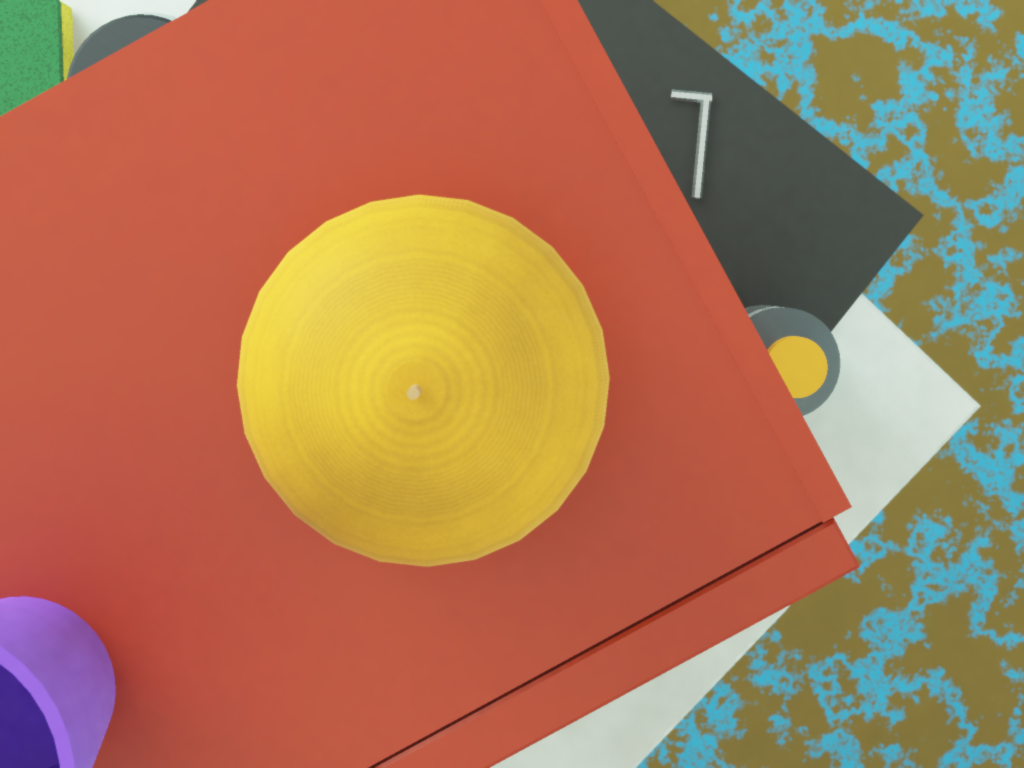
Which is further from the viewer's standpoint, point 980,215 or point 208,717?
point 980,215

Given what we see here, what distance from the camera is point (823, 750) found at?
6.037 ft

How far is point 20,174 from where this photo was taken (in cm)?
47.8

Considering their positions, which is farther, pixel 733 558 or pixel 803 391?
pixel 803 391

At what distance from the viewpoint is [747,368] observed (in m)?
0.480

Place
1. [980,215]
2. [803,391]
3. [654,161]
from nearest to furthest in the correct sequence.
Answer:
1. [654,161]
2. [803,391]
3. [980,215]

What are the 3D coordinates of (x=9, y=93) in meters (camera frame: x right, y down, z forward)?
(-0.270, -0.156, 1.042)

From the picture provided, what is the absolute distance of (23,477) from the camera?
48.2 cm

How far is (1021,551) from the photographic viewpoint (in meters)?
1.829

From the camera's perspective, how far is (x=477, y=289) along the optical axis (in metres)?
0.408

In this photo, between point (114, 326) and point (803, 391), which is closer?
point (114, 326)

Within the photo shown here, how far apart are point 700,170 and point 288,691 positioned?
2.095 ft

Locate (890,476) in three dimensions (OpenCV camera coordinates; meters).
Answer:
(0.212, 0.052, 1.086)

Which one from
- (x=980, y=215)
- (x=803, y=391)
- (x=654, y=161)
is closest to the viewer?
(x=654, y=161)

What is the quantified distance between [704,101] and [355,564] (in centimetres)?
63.6

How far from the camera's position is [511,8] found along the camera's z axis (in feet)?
1.561

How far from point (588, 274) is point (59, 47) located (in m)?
0.638

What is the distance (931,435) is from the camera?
1.085 meters

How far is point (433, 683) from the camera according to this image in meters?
0.485

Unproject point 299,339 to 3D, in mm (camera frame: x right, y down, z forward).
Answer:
(-45, -9, 410)

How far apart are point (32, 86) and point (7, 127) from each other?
587mm

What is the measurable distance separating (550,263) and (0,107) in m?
0.690

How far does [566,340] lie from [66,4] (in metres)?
0.721
